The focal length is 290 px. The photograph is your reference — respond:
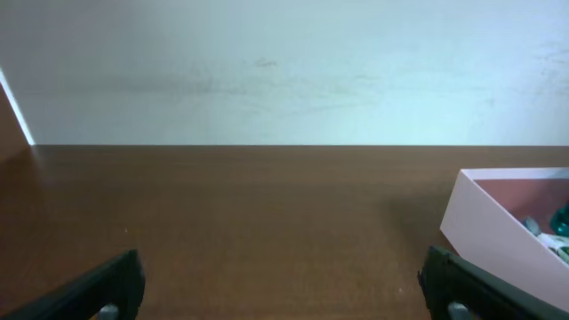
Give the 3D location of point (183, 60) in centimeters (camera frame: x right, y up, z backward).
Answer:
(-19.8, 19.4, -55.6)

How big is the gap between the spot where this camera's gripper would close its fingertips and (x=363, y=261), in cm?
26.6

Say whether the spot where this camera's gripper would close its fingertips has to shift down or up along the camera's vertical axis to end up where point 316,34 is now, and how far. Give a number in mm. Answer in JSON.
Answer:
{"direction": "up", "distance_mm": 268}

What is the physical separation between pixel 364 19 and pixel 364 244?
396mm

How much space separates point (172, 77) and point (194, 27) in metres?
0.11

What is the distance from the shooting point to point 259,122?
2.001ft

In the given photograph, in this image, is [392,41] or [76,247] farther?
[392,41]

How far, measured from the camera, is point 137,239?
36.8 centimetres

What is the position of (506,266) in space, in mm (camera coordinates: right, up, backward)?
(208, -99, -269)

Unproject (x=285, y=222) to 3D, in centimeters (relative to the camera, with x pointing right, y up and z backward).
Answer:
(0.0, -8.5, -39.6)

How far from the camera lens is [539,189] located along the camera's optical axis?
13.94 inches

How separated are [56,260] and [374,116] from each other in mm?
565

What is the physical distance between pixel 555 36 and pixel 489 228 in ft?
1.55

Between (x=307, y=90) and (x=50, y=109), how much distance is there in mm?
543

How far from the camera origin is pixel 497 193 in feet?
1.18

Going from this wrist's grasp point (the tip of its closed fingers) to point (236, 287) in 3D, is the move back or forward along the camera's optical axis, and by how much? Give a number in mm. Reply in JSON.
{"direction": "forward", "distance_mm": 207}

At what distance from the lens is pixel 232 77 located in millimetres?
570

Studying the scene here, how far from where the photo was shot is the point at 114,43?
21.39 inches

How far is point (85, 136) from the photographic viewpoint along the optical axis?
63.1 centimetres

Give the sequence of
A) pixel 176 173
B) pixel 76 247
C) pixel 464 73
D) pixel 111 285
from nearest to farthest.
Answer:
pixel 111 285, pixel 76 247, pixel 176 173, pixel 464 73

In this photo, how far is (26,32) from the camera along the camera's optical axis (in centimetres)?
53.7

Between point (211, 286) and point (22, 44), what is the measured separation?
0.60 m

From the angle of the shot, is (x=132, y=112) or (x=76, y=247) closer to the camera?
(x=76, y=247)

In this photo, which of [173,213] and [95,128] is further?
[95,128]

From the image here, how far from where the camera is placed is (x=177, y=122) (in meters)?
0.61

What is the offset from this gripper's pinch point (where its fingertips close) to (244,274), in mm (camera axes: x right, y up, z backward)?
(-45, -91, -222)

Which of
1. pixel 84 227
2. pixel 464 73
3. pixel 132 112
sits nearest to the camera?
pixel 84 227
